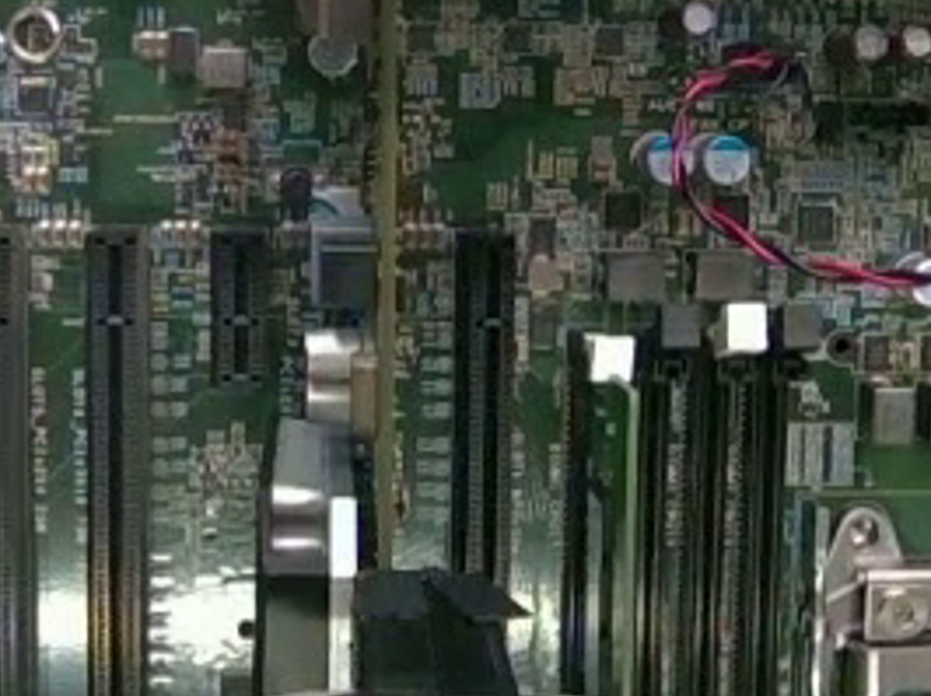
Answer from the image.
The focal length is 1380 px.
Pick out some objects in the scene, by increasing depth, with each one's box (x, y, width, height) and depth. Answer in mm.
1. black memory slot: [210, 227, 63, 158]; 232 mm
2. black memory slot: [448, 231, 66, 350]; 233 mm
3. black memory slot: [560, 329, 49, 367]; 237 mm

